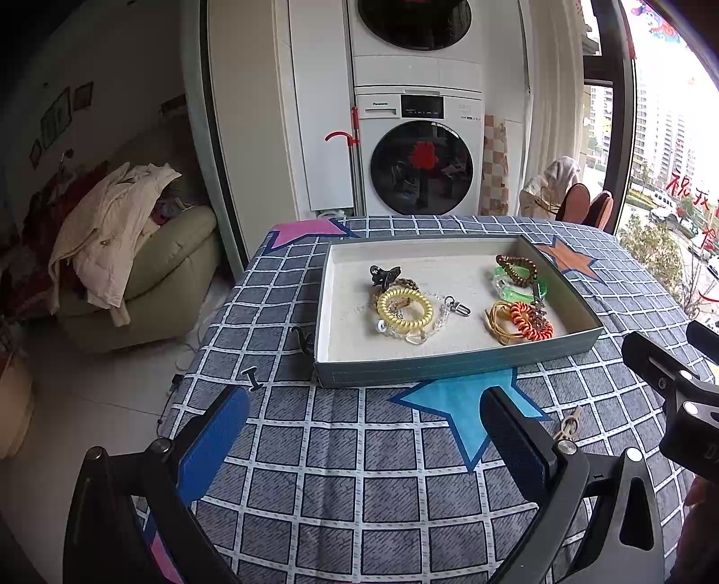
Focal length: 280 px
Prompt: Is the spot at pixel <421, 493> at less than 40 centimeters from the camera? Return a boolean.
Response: true

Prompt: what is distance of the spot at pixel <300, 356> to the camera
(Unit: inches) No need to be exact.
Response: Somewhere near 10 inches.

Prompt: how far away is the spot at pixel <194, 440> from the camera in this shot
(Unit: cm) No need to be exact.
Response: Around 7 centimeters.

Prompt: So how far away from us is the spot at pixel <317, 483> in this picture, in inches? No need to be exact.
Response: It's roughly 6 inches from the lens.

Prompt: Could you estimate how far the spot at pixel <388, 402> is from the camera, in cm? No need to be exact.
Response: Looks like 21 centimeters.

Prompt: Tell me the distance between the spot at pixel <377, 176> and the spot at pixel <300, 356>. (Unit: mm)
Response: Best guess: 1134 millimeters.

